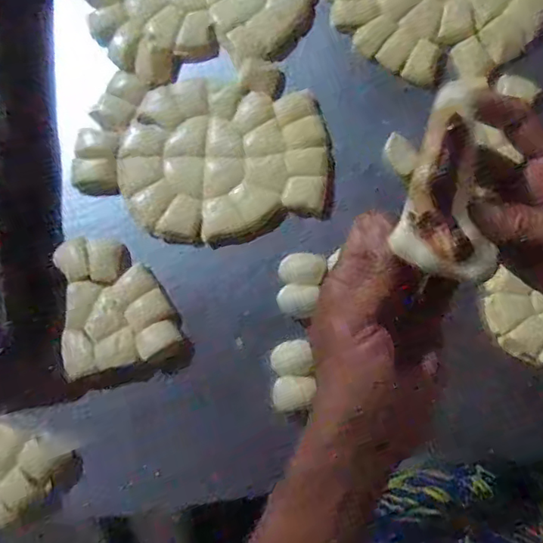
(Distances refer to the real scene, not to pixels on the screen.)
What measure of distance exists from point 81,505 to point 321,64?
47.8cm

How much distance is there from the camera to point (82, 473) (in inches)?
21.39

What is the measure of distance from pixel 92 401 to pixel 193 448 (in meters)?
0.104

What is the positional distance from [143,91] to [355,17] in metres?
0.235

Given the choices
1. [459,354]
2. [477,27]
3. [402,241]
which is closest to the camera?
[402,241]

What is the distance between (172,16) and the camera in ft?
1.811

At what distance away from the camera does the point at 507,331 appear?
502 mm

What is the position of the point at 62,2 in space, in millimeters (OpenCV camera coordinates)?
(-224, -291, 579)

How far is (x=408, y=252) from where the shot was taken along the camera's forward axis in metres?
0.284

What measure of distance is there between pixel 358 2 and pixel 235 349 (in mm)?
377

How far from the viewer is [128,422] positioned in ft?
1.775

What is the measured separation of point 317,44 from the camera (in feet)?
1.812

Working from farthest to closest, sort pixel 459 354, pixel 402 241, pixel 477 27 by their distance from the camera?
pixel 459 354, pixel 477 27, pixel 402 241

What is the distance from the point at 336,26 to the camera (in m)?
0.547

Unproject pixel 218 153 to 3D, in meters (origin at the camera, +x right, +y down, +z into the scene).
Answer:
(-0.052, -0.120, 0.545)

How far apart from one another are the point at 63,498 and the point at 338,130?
1.406ft

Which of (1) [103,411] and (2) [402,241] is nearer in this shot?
(2) [402,241]

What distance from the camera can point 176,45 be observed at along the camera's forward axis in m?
0.557

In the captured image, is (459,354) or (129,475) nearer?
(129,475)

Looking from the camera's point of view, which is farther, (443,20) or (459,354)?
(459,354)

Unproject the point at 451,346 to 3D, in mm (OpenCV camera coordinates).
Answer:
(204, 83, 612)

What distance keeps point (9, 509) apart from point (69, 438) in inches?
2.79

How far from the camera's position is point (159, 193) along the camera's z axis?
0.546 meters
